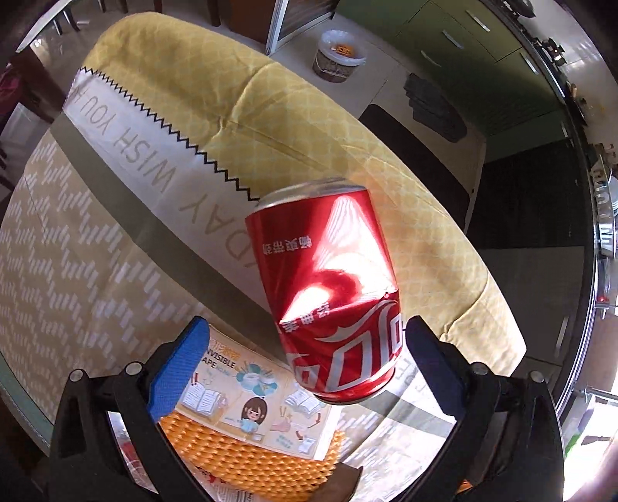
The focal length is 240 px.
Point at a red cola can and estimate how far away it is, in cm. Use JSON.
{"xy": [327, 274], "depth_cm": 9.5}
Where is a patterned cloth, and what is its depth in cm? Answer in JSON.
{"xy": [123, 234], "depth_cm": 12.3}
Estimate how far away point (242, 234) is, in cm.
14.4
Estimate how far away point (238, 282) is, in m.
0.14
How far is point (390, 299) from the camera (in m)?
0.10
